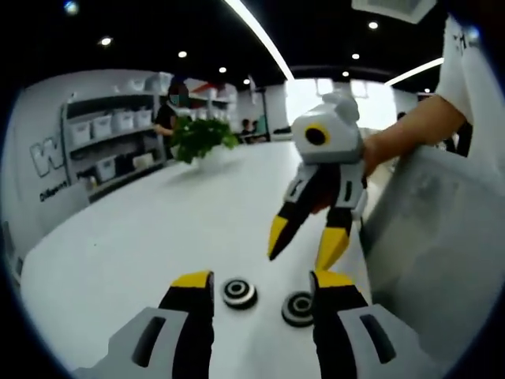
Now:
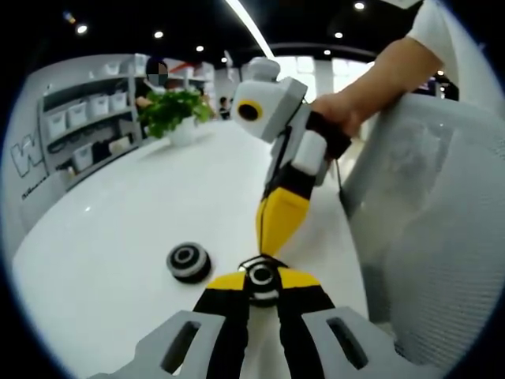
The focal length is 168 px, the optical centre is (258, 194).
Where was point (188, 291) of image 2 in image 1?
[239, 316]
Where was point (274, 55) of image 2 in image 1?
[295, 77]
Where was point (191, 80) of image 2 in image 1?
[214, 102]
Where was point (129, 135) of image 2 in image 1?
[152, 152]
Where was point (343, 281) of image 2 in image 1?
hidden
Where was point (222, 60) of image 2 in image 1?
[245, 82]
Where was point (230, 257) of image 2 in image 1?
[273, 287]
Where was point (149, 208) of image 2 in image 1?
[189, 238]
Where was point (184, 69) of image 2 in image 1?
[207, 90]
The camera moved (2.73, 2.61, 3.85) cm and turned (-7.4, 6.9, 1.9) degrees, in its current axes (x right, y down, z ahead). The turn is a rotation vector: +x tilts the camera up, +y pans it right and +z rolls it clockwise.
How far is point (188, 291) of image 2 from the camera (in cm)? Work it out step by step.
Same point in image 1: (239, 316)
Lens distortion: too large to triangulate
Depth by eye ≈ 12.6 cm
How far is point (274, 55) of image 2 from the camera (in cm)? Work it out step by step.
Same point in image 1: (295, 77)
Lens distortion: too large to triangulate
Depth by eye ≈ 372.9 cm
